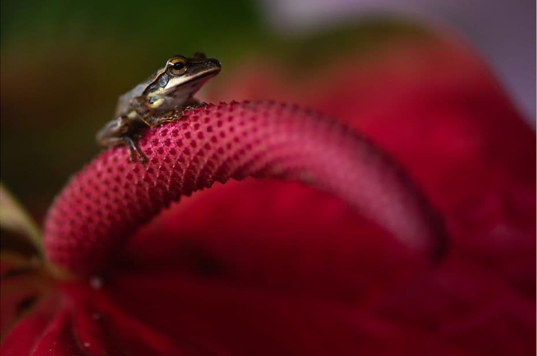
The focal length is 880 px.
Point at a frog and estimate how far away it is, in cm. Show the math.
Location: (157, 100)
Edge pixels: (102, 145), (214, 59)
Size in pixels = sqrt((214 - 102)^2 + (145 - 59)^2) = 141 px
True size: about 2.2 cm
Distance = focal length * true size / size in pixels = 880 * 2.2 / 141 = 13.7 cm
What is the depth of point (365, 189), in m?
0.154
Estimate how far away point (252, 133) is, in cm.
14.1
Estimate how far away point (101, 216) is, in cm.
15.2
